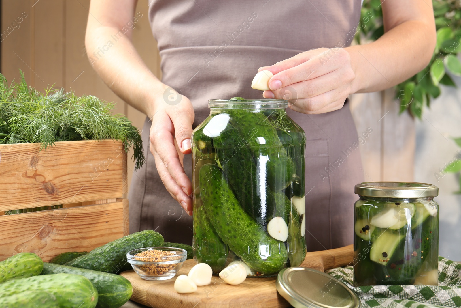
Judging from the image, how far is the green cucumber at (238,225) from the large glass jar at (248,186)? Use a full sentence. Measured in 3D, the distance from the green cucumber at (238,225) to the large glass jar at (248,186) is 41 millimeters.
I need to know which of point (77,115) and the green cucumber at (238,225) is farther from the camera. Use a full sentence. Between point (77,115) and the green cucumber at (238,225), the greater distance from the camera belongs to point (77,115).
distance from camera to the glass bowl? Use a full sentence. From the lens, the glass bowl is about 640 millimeters away.
